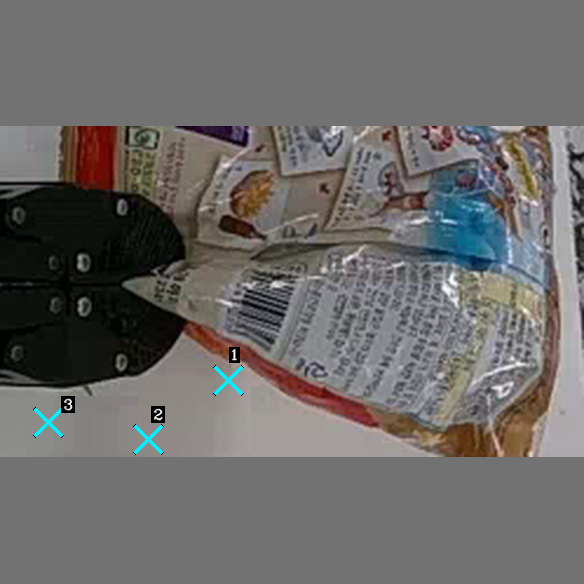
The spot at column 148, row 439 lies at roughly 26 centimeters from the camera.
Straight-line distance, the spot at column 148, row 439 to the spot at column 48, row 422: 4 centimeters.
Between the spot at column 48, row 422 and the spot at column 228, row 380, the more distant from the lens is the spot at column 228, row 380.
